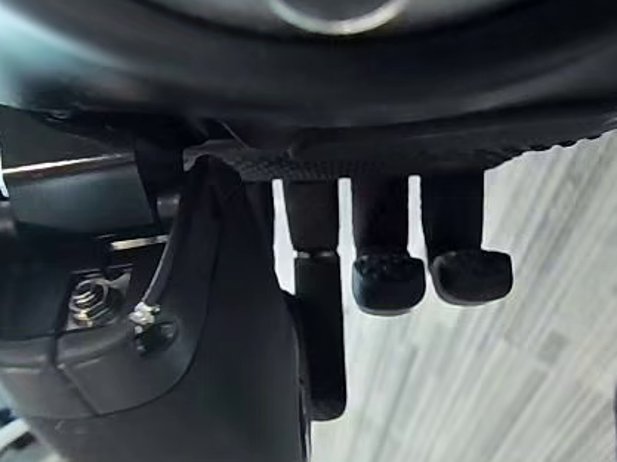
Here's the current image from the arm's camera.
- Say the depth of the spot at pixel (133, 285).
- ~5.7 cm.
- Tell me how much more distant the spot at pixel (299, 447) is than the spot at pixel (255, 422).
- ~2.0 cm.
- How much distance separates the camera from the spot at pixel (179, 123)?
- ~6.1 cm.
